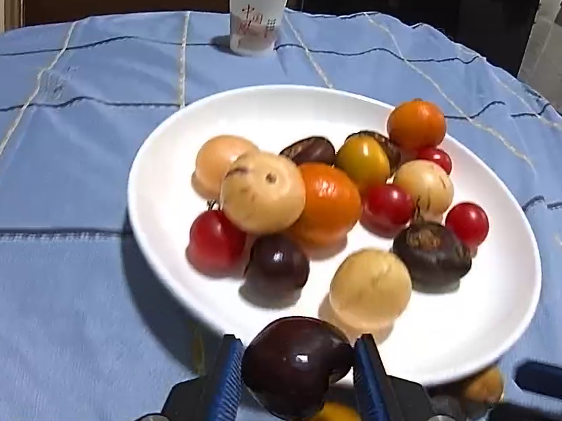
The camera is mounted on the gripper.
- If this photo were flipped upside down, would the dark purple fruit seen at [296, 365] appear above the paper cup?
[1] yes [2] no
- [1] yes
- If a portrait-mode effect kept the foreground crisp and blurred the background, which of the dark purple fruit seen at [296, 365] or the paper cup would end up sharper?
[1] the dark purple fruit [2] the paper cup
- [1] the dark purple fruit
